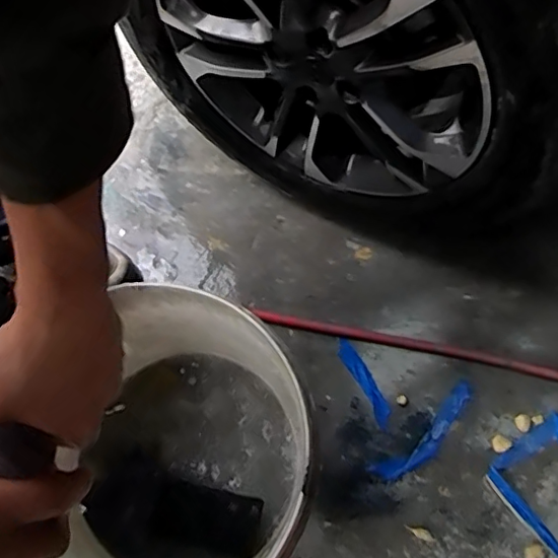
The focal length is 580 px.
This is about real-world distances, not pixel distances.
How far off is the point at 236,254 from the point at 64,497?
637mm

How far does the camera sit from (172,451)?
2.335 feet

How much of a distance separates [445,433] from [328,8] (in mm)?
579

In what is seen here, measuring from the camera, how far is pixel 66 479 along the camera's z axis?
1.113ft

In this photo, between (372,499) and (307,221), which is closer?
(372,499)

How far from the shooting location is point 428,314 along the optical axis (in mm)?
890

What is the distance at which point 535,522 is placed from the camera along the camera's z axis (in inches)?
30.30

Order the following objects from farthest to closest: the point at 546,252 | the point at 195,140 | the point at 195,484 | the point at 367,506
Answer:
the point at 195,140, the point at 546,252, the point at 367,506, the point at 195,484

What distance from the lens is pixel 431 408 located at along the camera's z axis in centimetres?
83.3

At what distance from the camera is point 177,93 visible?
2.811ft

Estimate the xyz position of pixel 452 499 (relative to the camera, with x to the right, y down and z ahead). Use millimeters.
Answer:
(238, 302, 789)

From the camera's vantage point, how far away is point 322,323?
2.889ft

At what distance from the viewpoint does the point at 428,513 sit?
2.576 feet

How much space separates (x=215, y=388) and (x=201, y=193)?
384mm

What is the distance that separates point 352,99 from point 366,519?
55.6cm

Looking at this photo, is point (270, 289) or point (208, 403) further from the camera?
point (270, 289)

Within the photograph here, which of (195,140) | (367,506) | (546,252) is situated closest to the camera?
(367,506)

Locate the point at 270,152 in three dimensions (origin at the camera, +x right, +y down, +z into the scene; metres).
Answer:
(-0.013, -0.191, 0.875)

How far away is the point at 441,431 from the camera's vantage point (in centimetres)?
82.2

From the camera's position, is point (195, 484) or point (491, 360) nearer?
point (195, 484)

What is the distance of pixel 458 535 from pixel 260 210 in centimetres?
56.2

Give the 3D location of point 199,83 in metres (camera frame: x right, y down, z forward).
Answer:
(-0.112, -0.275, 0.814)

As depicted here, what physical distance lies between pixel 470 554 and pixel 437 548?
0.139 ft
